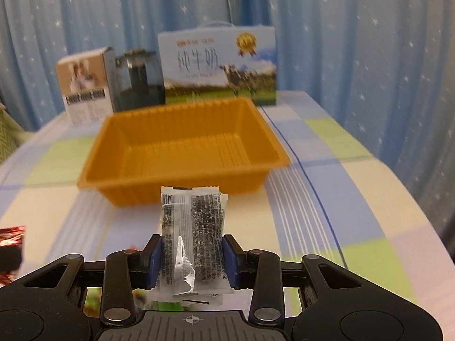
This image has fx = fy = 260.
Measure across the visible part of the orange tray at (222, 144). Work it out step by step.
Physical span: about 27.4 cm
Opposite edges: (85, 163), (277, 140)
Span in pixels = sqrt((277 - 85)^2 + (163 - 140)^2) = 193 px
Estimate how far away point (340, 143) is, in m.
0.434
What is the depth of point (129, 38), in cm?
81.8
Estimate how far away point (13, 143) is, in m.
1.083
